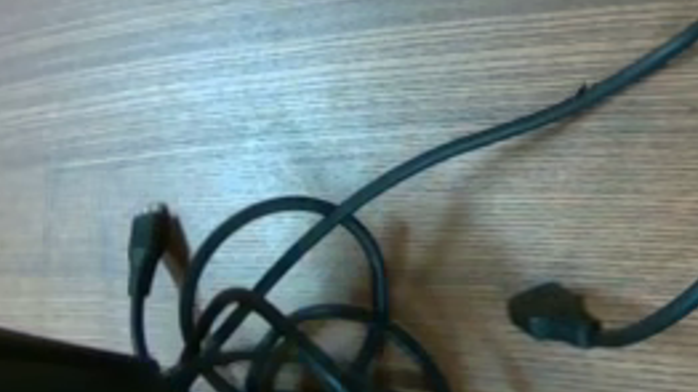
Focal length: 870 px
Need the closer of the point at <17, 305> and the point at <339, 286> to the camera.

The point at <339, 286> is nearer.

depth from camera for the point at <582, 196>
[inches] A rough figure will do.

The camera is 12 inches from the point at <582, 196>.

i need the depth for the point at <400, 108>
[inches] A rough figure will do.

It's about 13 inches away.

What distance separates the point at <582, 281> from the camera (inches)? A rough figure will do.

It's roughly 12 inches from the lens.

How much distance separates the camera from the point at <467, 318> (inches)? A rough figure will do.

12 inches.

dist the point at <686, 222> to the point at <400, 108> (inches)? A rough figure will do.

Roughly 5 inches.

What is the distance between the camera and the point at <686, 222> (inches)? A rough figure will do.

Around 11 inches.

